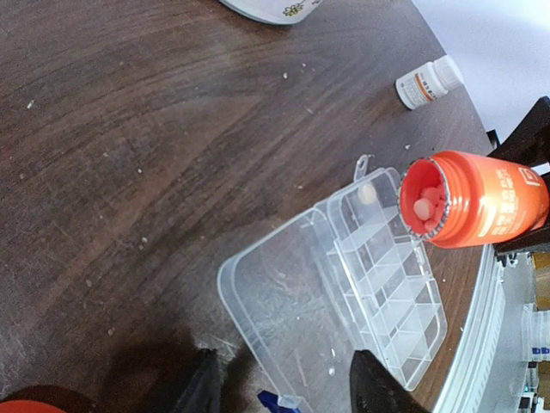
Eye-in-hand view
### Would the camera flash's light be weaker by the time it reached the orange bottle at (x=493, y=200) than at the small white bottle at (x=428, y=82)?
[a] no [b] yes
[a] no

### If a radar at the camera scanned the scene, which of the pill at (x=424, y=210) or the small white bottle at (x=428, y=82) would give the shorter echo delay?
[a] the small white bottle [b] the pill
[b] the pill

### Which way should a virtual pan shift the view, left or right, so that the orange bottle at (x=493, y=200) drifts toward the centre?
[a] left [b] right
[b] right

